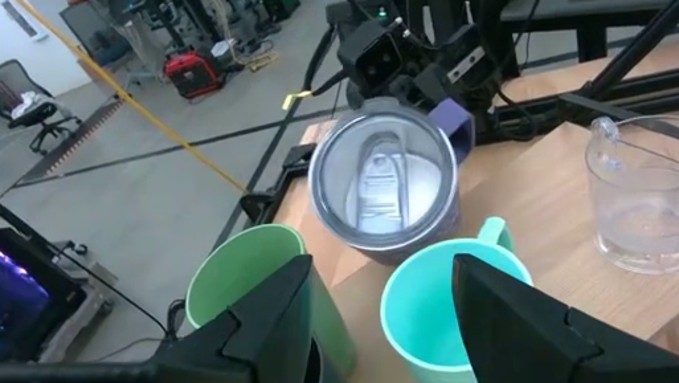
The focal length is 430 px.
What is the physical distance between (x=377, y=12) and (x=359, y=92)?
8.5 centimetres

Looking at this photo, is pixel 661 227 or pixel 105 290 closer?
pixel 661 227

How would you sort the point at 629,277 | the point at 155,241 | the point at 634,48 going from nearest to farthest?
1. the point at 629,277
2. the point at 634,48
3. the point at 155,241

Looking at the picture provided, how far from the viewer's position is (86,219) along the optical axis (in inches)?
135.70

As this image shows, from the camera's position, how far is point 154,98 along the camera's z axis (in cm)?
518.1

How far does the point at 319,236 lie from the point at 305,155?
0.748 ft

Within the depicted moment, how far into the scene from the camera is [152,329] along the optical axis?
6.877 ft

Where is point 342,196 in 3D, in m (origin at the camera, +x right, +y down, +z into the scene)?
(0.002, 0.004, 0.294)

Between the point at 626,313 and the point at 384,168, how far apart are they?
0.189 m

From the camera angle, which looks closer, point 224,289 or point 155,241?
point 224,289

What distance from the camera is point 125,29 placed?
4.936 m

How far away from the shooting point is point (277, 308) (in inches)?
2.97

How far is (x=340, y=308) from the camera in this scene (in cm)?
38.3

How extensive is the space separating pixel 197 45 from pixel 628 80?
4.775m

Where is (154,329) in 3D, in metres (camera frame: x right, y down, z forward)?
(-0.910, 0.677, 2.092)

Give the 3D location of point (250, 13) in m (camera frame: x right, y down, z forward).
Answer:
(-1.088, -2.177, 5.316)

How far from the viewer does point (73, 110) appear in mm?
5763

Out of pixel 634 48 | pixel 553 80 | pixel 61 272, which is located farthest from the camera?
pixel 61 272

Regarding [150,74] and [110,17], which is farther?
[150,74]

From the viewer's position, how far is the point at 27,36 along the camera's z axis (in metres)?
5.598

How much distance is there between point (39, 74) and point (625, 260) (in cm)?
706.3

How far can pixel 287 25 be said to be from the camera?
17.109 ft
